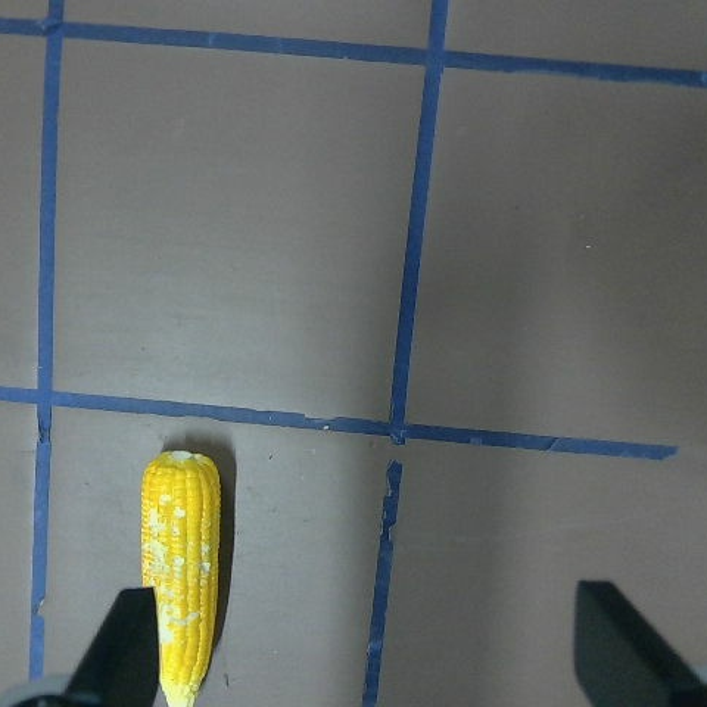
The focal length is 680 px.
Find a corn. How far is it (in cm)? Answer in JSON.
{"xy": [180, 526], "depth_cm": 42.0}
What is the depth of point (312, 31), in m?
0.423
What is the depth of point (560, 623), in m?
0.472
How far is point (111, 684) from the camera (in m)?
0.114
